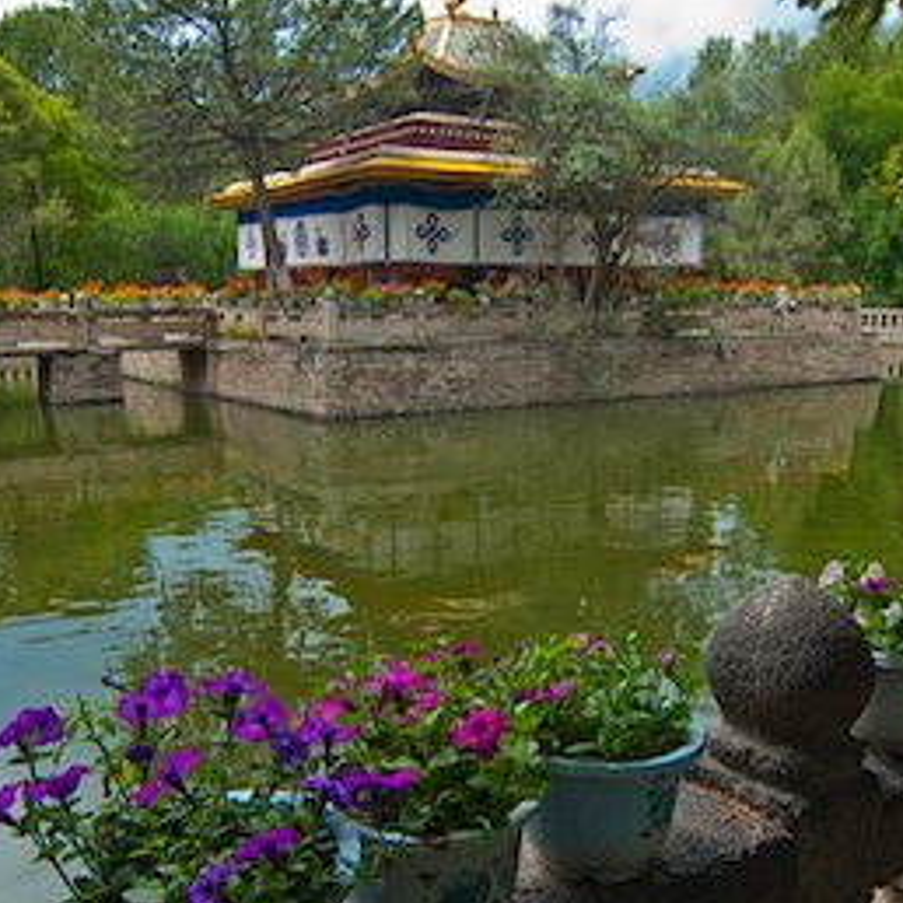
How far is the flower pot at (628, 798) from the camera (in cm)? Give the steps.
Edges: (544, 865), (701, 724)
True span ≈ 26.9 cm
Apparent span = √((701 - 544)² + (865 - 724)²) = 211 px
Focal length ≈ 1140 px
Distance = focal length × true span / apparent span = 1140 × 26.9 / 211 = 145.3 cm
